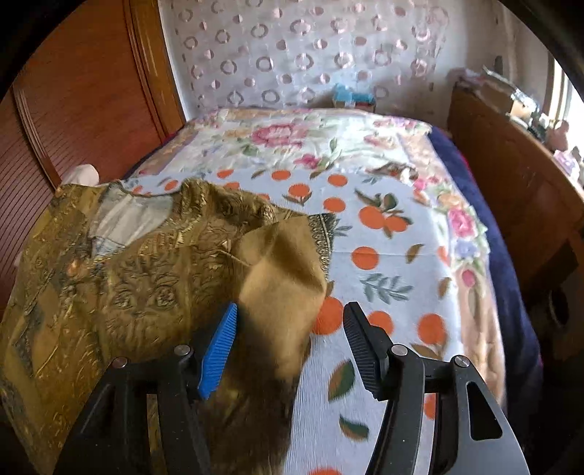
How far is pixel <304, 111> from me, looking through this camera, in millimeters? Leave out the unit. 1069
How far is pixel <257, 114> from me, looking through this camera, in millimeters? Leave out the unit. 1108
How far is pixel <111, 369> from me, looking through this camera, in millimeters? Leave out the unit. 55
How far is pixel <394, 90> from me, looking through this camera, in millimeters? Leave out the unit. 1371
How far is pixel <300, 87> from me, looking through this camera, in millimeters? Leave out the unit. 1524
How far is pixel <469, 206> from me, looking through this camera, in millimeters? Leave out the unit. 526
